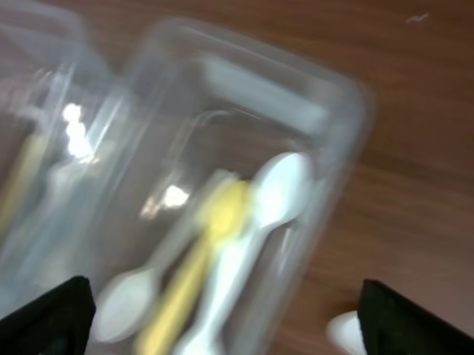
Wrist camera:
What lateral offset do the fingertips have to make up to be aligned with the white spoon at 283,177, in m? right by 0.045 m
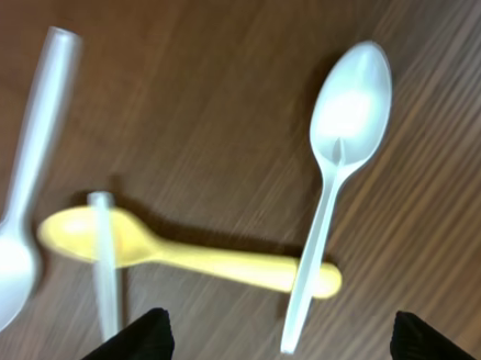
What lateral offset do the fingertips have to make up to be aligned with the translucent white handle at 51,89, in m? left by 0.115 m
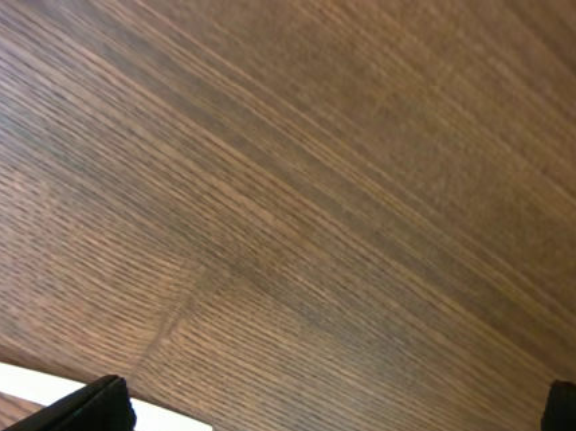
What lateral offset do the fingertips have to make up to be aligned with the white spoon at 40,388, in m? left by 0.106 m
